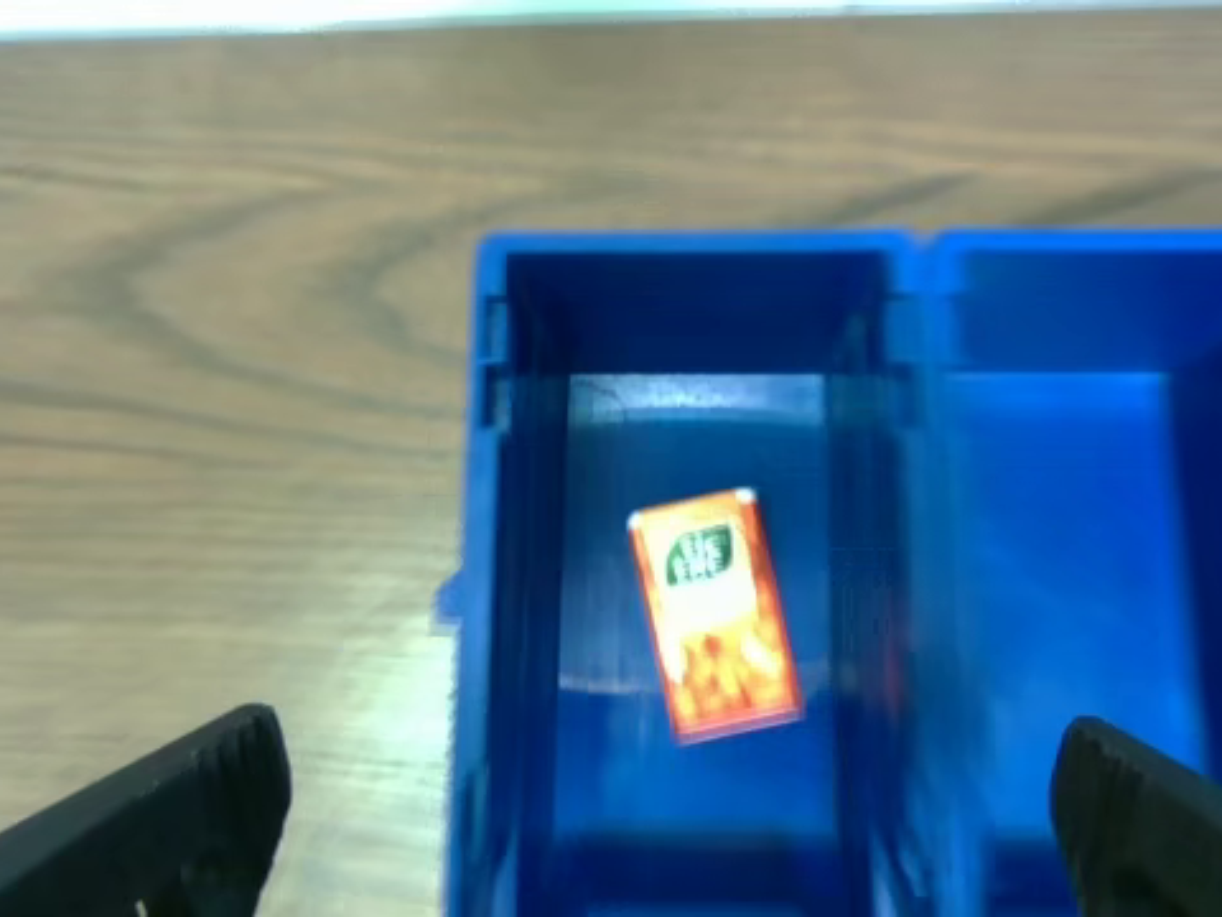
<question>What is the longest measurement of the orange box near 711,620? Answer in a sentence.</question>
<answer>Based on the photo, the length of the orange box near 711,620 is estimated at 6.2 centimetres.</answer>
<question>How wide must the gripper open to fit around the orange box near 711,620? Tell me briefly.</question>
<answer>The orange box near 711,620 has a width of 3.5 centimetres.</answer>
